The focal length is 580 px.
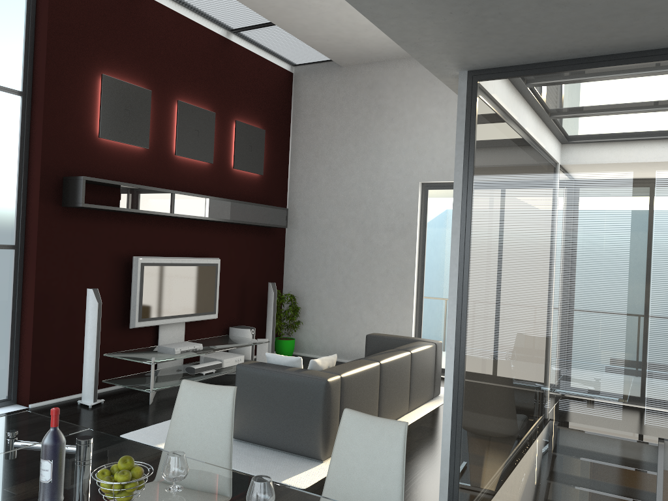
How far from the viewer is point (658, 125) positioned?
2775 millimetres

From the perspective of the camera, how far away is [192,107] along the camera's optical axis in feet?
24.0

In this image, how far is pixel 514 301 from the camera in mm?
3086

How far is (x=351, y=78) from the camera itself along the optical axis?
8.79m

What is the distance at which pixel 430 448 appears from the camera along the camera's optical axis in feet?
16.3

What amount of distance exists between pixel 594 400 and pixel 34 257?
5.09 metres

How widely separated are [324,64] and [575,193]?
677cm

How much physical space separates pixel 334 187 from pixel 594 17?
6.52m

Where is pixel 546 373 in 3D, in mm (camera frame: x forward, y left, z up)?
(2998, -1100, -637)

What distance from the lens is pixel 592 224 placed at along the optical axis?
2909 mm

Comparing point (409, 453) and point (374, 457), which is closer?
point (374, 457)

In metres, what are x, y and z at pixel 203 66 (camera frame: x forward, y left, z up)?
(7.52, 1.70, 2.40)

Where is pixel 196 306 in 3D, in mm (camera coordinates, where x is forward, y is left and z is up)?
(7308, 1743, -713)

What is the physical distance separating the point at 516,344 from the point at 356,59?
21.1ft

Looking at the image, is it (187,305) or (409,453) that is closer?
(409,453)

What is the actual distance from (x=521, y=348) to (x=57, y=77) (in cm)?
512

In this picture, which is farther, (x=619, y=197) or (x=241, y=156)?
(x=241, y=156)

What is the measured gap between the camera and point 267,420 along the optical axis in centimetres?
473

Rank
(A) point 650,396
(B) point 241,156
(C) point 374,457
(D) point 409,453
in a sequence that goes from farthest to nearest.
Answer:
(B) point 241,156 > (D) point 409,453 > (A) point 650,396 > (C) point 374,457

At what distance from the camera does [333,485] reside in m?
2.47

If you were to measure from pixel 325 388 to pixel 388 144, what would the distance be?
484 cm

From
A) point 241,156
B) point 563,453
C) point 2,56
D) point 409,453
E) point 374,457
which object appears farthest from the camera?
point 241,156

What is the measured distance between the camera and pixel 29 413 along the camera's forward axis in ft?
9.89
